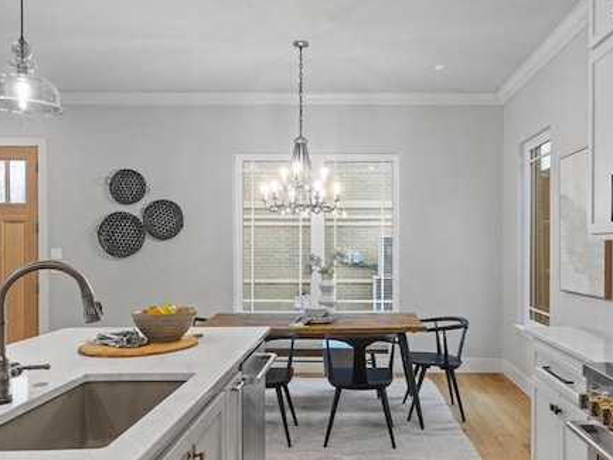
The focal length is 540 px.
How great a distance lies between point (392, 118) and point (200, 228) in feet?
7.46

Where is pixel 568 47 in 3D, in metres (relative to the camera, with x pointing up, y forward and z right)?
(1.29, 3.71, 1.85)

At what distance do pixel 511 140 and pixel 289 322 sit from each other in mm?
2883

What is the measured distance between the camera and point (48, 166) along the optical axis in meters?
5.74

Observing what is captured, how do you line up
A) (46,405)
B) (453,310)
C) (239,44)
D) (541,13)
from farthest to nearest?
(453,310) → (239,44) → (541,13) → (46,405)

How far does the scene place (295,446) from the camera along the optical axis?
11.3ft

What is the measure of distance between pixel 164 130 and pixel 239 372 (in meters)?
4.06

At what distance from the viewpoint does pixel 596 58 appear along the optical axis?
2543 mm

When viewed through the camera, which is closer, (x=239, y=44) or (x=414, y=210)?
(x=239, y=44)

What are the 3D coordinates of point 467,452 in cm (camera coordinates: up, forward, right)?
(-139, 324, 101)

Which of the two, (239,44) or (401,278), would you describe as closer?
(239,44)

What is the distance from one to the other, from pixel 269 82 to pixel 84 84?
1769 mm

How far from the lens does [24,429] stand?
146cm

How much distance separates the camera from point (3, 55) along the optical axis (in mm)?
4671

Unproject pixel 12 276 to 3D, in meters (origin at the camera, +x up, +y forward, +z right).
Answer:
(-0.12, 1.42, -0.73)

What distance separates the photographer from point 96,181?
572cm

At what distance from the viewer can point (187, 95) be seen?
565cm

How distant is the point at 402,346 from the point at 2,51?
12.8 ft

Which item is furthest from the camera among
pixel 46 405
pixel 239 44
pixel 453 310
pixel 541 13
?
pixel 453 310

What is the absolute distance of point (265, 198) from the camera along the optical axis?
438cm

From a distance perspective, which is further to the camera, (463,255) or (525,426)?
(463,255)

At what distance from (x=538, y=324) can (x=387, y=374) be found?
1.87 meters

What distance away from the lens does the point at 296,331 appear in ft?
11.4
